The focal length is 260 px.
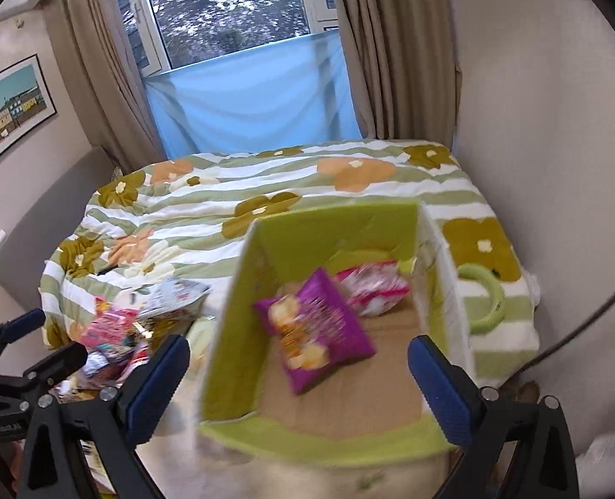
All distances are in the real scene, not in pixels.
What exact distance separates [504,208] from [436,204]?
1.196 ft

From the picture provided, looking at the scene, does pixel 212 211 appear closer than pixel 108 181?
Yes

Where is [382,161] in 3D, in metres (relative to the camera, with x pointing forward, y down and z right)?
(0.926, -0.339, 0.285)

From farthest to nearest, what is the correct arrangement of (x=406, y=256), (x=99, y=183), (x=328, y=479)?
(x=99, y=183) > (x=406, y=256) > (x=328, y=479)

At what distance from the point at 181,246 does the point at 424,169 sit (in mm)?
930

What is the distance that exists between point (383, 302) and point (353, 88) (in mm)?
1132

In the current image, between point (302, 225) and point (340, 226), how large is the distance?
55mm

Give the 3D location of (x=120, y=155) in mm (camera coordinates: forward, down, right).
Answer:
(1237, -609, -1152)

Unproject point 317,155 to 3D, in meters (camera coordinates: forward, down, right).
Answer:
(1.051, -0.398, 0.044)

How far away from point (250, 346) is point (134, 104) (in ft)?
4.976

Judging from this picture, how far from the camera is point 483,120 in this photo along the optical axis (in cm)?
83.8

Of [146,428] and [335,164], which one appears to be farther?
[335,164]

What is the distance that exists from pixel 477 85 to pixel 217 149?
1464mm

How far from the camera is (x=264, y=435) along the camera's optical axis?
212 mm

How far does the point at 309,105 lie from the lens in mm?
1286

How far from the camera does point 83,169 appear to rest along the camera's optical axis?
1.036 m

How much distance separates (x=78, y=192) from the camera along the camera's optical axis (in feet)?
3.237

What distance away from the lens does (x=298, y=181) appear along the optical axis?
36.66 inches

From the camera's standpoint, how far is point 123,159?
4.143ft

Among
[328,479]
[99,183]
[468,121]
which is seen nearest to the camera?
[328,479]

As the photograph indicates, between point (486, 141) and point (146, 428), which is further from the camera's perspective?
point (486, 141)

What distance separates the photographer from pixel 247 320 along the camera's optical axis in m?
0.308

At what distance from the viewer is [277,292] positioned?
15.86 inches
